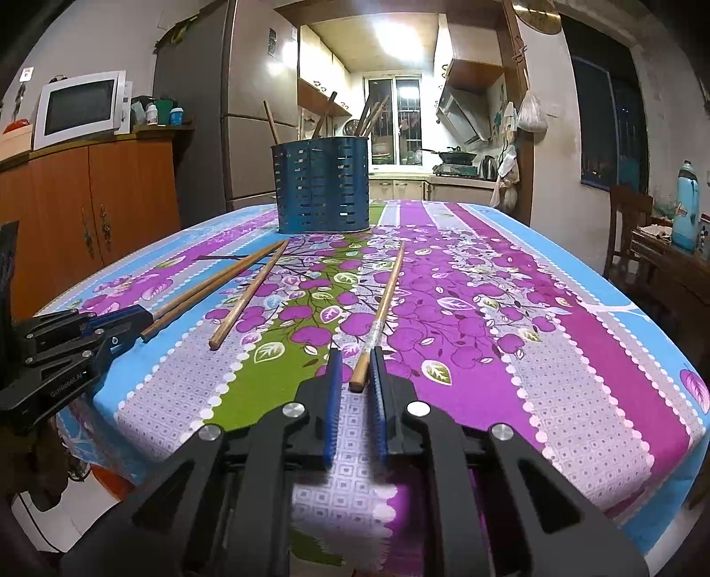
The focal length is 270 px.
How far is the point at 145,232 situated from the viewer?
0.774 metres

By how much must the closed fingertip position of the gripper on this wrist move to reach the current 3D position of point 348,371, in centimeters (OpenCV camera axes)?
(-0.5, 0.2, 0.1)

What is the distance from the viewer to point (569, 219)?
1210 millimetres

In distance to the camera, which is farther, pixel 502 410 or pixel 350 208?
pixel 350 208

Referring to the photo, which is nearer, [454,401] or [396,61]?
[454,401]

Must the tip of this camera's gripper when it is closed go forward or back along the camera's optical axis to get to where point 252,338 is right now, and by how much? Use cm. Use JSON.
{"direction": "forward", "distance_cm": 2.7}

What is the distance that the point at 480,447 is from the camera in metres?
0.061

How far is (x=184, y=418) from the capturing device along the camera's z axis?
96 mm

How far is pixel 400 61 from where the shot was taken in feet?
7.869

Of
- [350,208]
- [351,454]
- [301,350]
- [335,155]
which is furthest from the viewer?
[350,208]

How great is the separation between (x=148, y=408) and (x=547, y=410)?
191mm

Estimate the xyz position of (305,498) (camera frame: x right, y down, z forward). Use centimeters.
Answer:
(-1.7, 6.7, 7.0)

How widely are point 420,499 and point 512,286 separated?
19.7 cm

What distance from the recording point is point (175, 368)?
12.7 cm

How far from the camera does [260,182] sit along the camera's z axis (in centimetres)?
105.6

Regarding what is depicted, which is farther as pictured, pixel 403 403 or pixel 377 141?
pixel 377 141

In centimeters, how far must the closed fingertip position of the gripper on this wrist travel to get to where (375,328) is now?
3.6

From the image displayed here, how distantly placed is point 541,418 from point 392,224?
0.377m

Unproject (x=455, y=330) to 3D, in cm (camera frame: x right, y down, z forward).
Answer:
(6.0, 2.3, 15.7)

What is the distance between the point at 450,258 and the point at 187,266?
314mm

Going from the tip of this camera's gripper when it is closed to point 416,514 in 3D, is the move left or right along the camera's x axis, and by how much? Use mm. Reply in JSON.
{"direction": "right", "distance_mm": 18}

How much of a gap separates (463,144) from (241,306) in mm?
3218

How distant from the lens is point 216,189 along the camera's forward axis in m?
0.930

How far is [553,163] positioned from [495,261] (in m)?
1.457

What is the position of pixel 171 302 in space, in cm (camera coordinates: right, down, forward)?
(-15.2, 0.7, 18.7)

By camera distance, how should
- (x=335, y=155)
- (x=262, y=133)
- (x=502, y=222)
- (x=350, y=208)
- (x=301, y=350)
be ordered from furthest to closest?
(x=262, y=133) → (x=502, y=222) → (x=350, y=208) → (x=335, y=155) → (x=301, y=350)

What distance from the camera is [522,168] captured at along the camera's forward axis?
121.2 cm
